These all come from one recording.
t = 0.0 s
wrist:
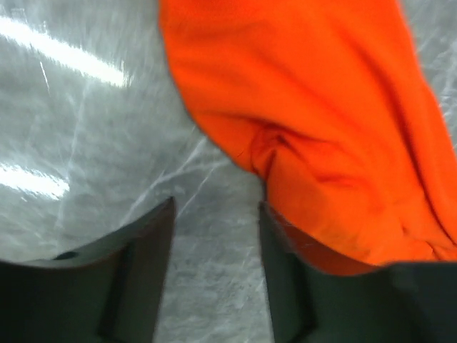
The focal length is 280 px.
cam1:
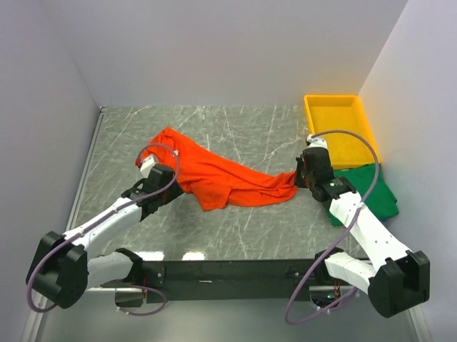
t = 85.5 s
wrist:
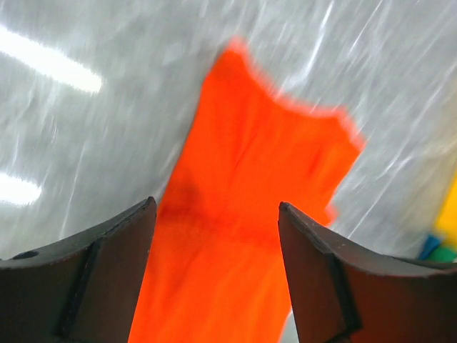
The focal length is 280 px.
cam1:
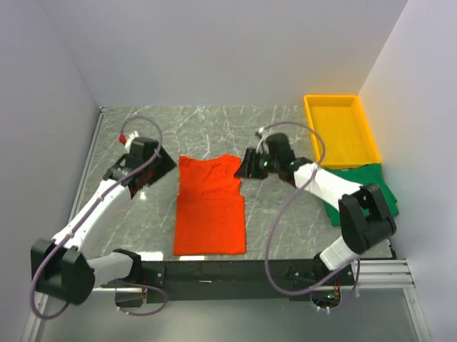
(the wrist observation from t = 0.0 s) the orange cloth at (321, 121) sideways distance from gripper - right by 77 mm
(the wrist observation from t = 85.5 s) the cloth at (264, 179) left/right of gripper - right
